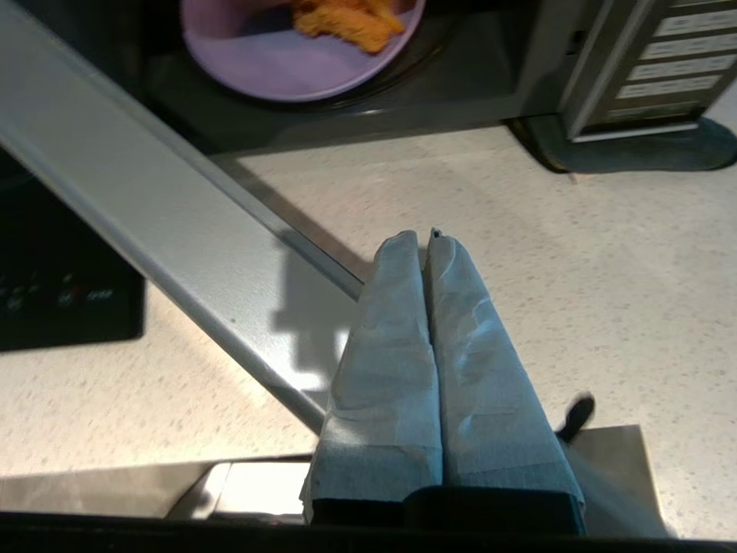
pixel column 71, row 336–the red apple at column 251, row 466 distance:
Not in the image.
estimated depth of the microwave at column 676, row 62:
13 inches.
